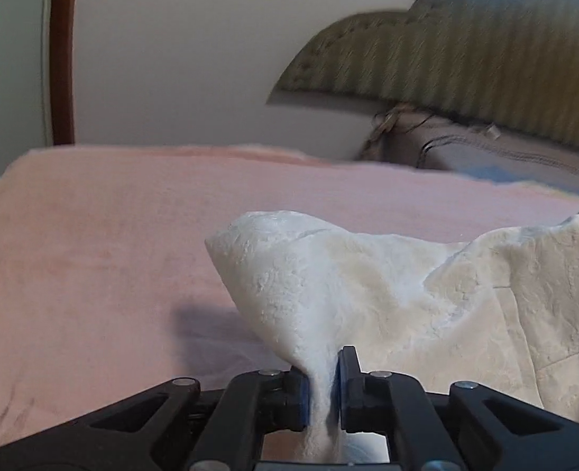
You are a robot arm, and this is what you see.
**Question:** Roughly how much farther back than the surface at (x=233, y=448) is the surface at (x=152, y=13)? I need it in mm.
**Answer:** 1025

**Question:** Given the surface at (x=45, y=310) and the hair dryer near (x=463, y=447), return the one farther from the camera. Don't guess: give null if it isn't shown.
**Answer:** null

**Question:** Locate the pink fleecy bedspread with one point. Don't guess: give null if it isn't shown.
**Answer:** (x=67, y=252)

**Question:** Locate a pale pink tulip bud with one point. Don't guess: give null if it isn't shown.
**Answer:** null

